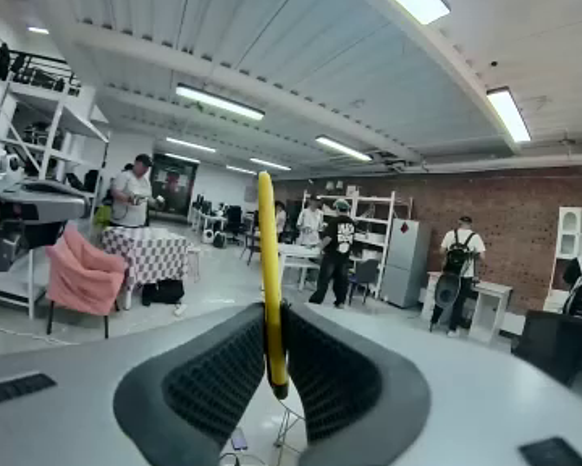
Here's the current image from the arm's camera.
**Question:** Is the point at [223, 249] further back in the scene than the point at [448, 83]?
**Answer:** yep

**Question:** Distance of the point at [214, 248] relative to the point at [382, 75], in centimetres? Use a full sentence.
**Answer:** In the real scene, the point at [382, 75] and the point at [214, 248] are separated by 625 centimeters, point to point.

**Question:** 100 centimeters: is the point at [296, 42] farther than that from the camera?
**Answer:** yep

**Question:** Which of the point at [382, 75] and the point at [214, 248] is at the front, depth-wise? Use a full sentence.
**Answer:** Comparing how far the point at [382, 75] and the point at [214, 248] are from the camera, the nearer is the point at [382, 75].

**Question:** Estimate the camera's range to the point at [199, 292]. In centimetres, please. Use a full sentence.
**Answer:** Along the camera's viewing axis, the point at [199, 292] is 379 centimeters out.

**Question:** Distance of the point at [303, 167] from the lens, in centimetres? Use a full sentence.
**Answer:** Relative to the camera, the point at [303, 167] sits at a depth of 751 centimeters.

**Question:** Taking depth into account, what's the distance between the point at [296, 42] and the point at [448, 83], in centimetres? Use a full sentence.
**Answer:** As the crow flies, the point at [296, 42] to the point at [448, 83] is 191 centimeters.

